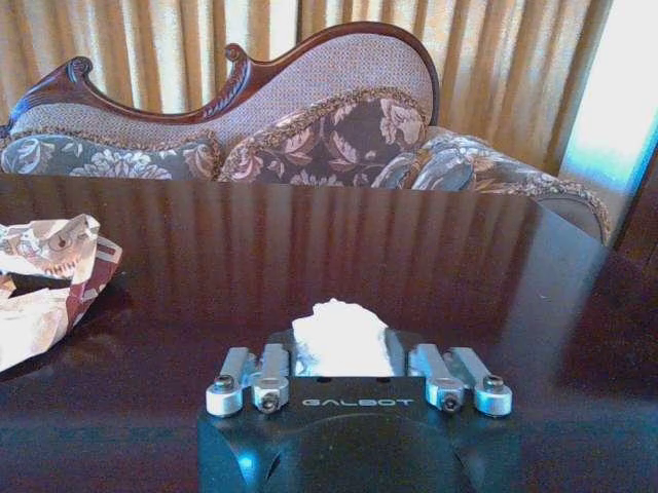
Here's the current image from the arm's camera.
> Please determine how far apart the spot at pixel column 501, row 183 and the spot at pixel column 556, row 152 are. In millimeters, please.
That's roughly 1661 mm.
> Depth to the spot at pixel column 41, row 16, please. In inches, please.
About 72 in.
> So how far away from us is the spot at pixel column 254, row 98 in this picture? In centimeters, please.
Looks like 155 cm.
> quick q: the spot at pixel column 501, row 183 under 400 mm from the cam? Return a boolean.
False
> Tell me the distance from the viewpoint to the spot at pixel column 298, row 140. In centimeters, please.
Depth: 137 cm.
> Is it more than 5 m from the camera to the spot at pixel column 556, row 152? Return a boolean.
False
